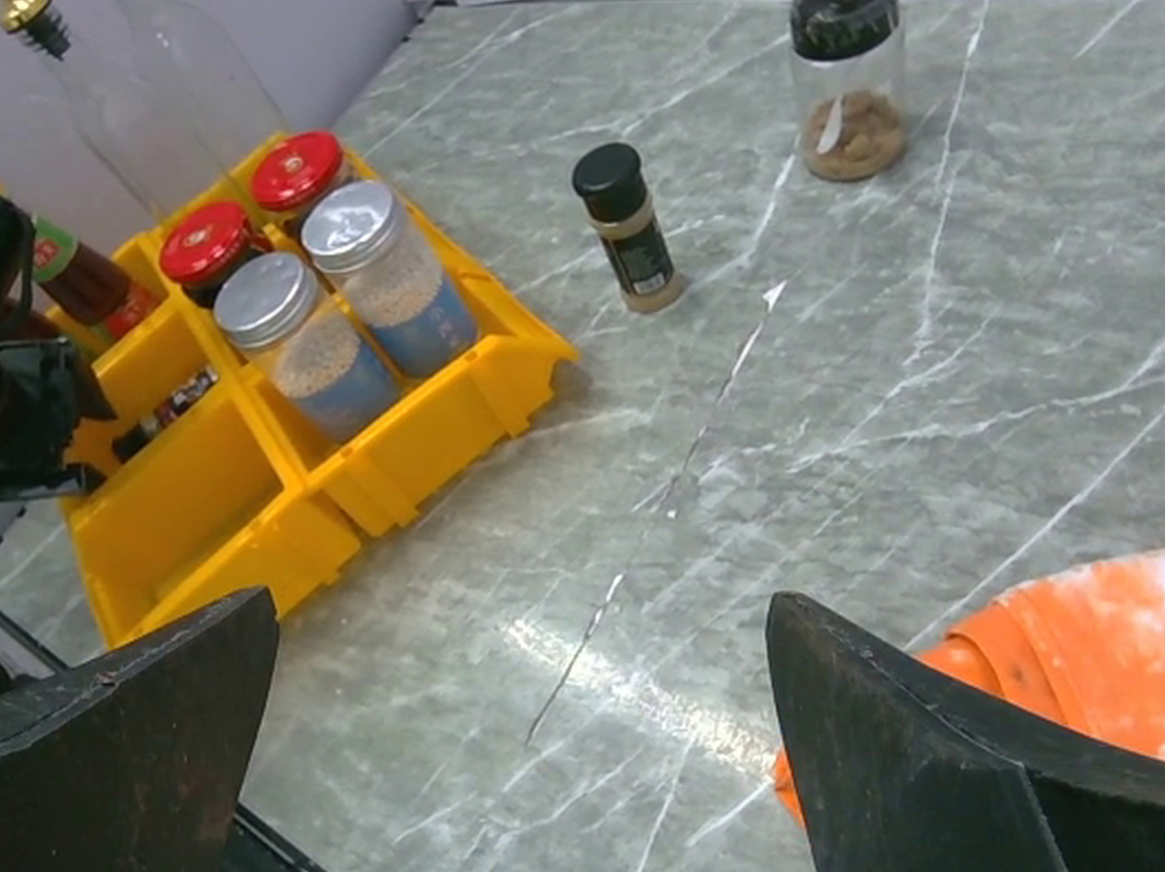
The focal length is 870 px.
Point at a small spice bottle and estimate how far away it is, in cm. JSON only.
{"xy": [609, 185], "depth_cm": 48.2}
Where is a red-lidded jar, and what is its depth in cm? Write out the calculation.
Position in the image: (214, 240)
Edge pixels: (178, 282), (246, 216)
Apparent size = √((246 − 178)² + (282 − 216)²) = 95 px
True size ≈ 5.9 cm
Depth = focal length × true size / apparent size = 870 × 5.9 / 95 = 54.0 cm
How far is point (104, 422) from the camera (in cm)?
62.8
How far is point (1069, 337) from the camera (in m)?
0.450
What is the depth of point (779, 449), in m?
0.479
